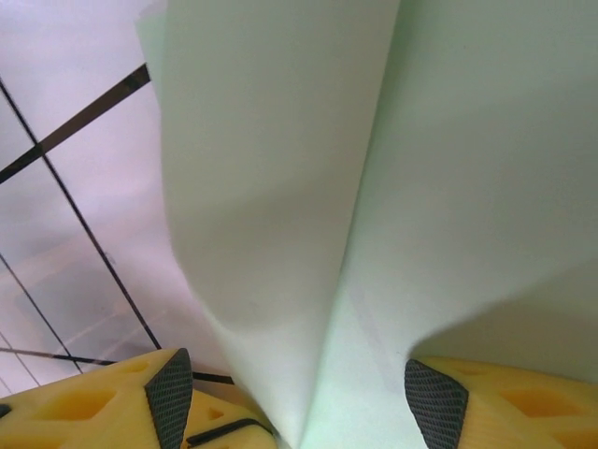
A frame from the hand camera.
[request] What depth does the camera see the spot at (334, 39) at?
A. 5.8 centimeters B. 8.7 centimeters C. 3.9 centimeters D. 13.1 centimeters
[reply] A
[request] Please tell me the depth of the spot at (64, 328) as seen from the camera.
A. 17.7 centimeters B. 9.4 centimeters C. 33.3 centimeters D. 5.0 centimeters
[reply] A
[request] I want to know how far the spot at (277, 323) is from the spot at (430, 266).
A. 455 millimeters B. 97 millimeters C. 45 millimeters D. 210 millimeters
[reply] C
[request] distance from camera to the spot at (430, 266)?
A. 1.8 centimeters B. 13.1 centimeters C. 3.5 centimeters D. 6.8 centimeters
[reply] D
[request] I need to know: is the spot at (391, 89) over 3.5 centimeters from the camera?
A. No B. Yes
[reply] B
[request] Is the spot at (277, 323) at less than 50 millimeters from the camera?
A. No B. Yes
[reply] A
